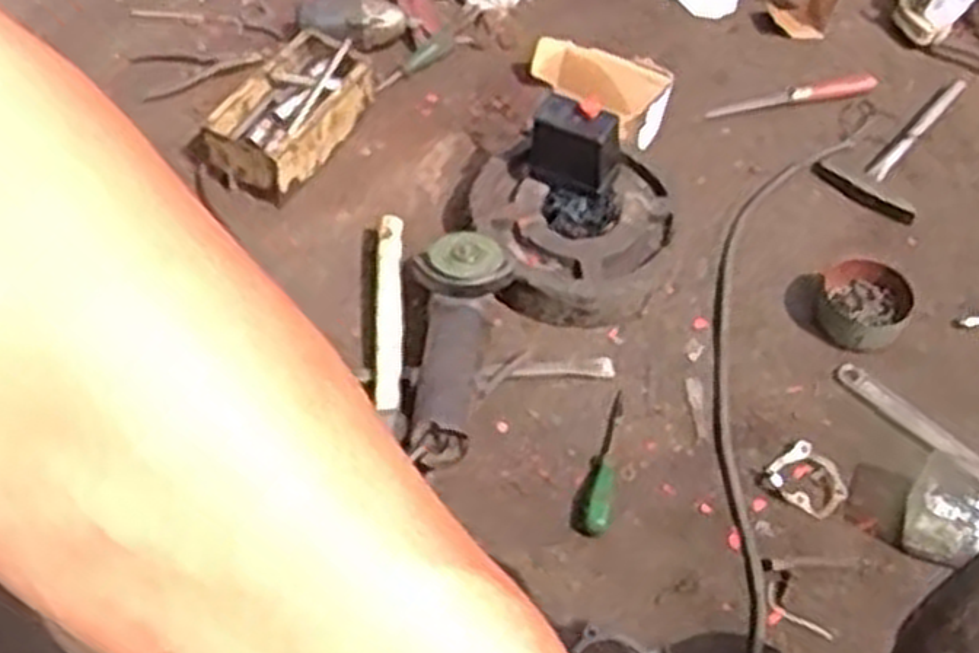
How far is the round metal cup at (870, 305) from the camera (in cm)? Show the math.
Endpoints: (814, 305), (914, 305)
Actual span ≈ 11.4 cm
Apparent span = 914 − 814 = 100 px
Focal length ≈ 1130 px
Depth = focal length × actual span ÷ apparent span = 1130 × 11.4 ÷ 100 = 128.8 cm
